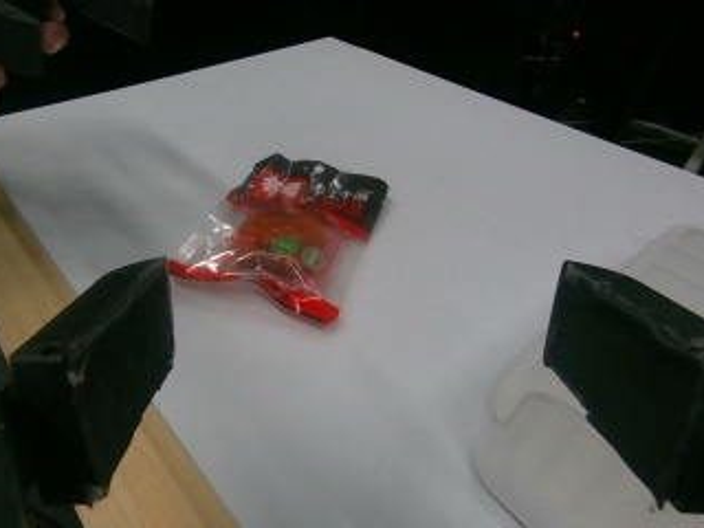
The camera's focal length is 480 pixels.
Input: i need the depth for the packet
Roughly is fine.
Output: 32 cm
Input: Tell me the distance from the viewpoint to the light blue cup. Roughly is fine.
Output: I can't answer that: there isn't a light blue cup in the photo.
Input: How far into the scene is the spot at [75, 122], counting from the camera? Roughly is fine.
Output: 46 cm
